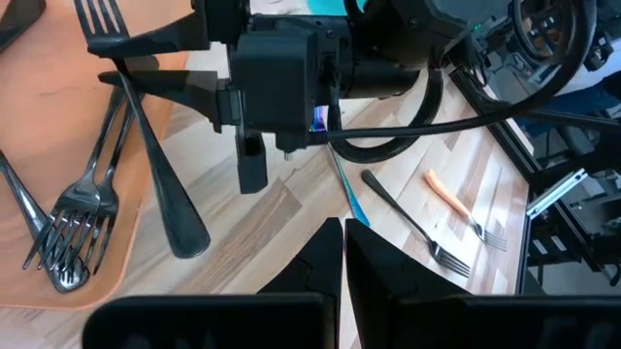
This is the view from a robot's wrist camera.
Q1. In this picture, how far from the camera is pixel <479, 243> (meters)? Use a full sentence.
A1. The estimated depth of pixel <479, 243> from the camera is 0.516 meters.

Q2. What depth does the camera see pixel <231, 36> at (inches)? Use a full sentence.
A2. The z-distance from the camera to pixel <231, 36> is 7.4 inches.

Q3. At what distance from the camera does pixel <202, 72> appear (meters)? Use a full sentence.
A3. Pixel <202, 72> sits 0.222 meters from the camera.

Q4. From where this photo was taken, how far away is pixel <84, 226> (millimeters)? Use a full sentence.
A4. From where the picture was taken, pixel <84, 226> is about 217 millimeters away.

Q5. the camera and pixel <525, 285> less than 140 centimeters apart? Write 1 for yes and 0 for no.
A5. 1

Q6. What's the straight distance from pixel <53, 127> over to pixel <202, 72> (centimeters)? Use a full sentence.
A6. Measured point to point, pixel <53, 127> and pixel <202, 72> are 12.2 centimeters apart.

